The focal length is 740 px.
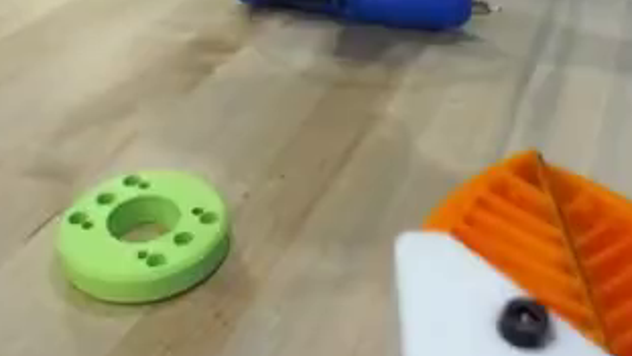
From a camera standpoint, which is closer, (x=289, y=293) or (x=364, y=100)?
(x=289, y=293)

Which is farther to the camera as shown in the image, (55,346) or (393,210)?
(393,210)

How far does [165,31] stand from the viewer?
2.038 feet

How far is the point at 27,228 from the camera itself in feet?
1.405

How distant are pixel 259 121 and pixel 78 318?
0.621ft

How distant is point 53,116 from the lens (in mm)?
519

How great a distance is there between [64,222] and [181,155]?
10.1 centimetres

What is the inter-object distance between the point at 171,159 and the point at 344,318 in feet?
0.562

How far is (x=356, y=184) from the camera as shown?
0.454 m

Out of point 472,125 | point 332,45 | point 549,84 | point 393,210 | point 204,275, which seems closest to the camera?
point 204,275

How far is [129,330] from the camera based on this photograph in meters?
0.369

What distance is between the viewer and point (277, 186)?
0.455m

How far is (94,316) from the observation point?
1.235 ft

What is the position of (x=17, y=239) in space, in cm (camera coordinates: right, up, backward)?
(-16.4, -3.3, -42.2)

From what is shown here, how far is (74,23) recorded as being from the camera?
0.633 metres

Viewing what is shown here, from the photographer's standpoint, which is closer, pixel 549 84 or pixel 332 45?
pixel 549 84

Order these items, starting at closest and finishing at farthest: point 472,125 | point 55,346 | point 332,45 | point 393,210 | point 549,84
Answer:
point 55,346 → point 393,210 → point 472,125 → point 549,84 → point 332,45

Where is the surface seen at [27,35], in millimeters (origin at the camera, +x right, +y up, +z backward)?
(-236, 117, -617)

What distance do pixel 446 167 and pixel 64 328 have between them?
0.782ft

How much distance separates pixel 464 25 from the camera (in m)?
0.622

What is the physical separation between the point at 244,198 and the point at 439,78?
195 mm

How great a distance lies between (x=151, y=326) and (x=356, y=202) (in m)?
0.139

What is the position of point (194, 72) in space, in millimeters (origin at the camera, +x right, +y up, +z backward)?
(-92, 81, -565)
